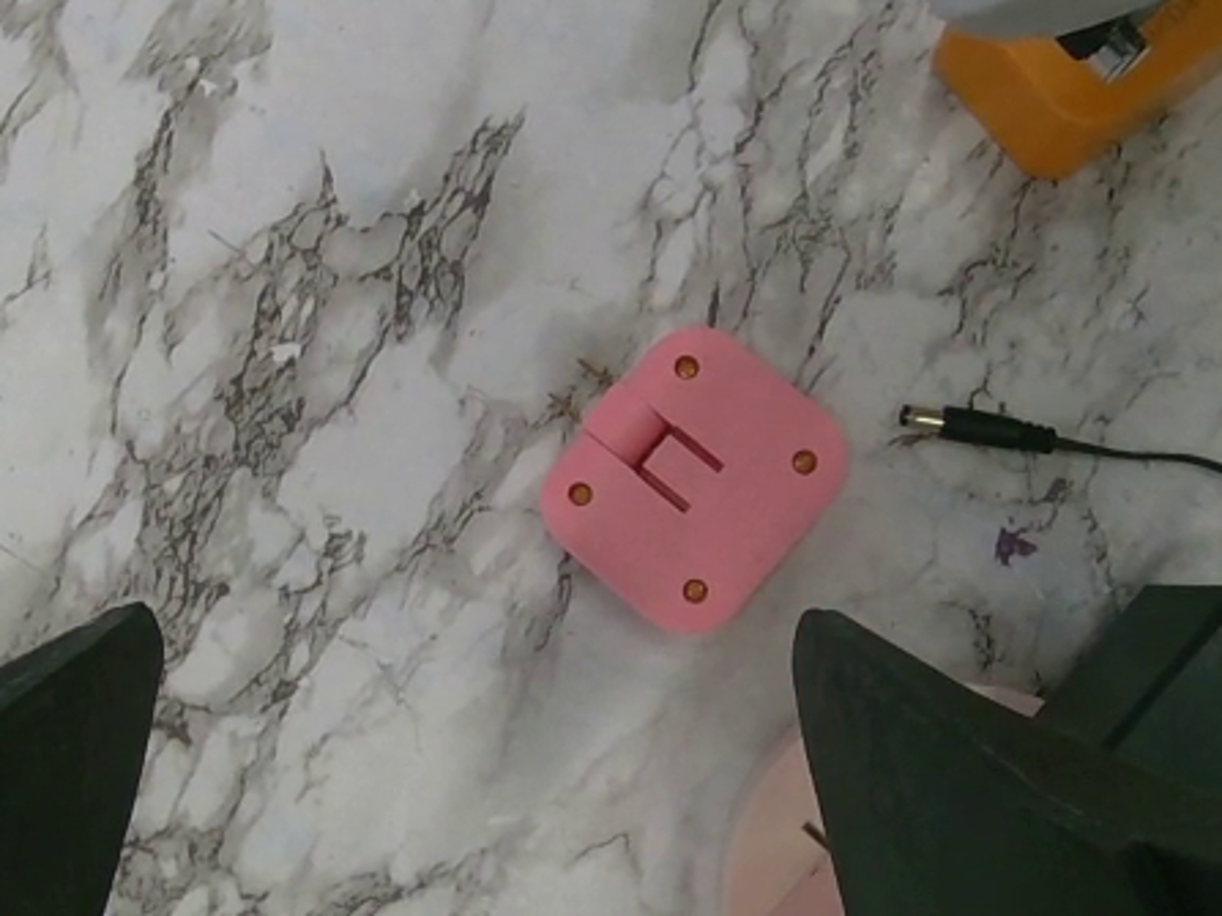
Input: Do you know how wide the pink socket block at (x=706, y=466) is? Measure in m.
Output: Roughly 0.058 m.
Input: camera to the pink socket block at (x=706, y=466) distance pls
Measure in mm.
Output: Approximately 257 mm.
